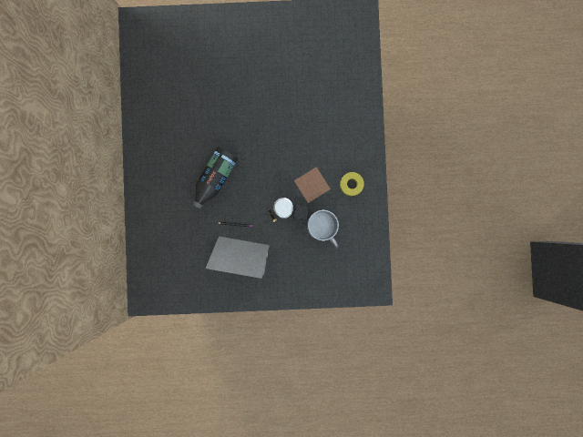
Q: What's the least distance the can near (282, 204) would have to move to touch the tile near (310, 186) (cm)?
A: 4.6 cm
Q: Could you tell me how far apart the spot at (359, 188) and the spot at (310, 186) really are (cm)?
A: 15.0 cm
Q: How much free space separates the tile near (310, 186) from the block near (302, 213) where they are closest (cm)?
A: 1.2 cm
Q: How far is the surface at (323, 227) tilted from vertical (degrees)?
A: 90°
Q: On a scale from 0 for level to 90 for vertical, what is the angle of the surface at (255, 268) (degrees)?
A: 52°
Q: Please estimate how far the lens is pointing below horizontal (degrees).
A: 89°
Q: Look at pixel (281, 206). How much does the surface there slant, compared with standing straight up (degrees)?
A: 89°
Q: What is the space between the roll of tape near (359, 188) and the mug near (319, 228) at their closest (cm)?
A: 7.9 cm
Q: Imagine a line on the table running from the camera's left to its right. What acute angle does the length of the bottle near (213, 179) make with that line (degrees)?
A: 60°
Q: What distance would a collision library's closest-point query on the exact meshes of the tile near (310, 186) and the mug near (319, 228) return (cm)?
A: 3.6 cm
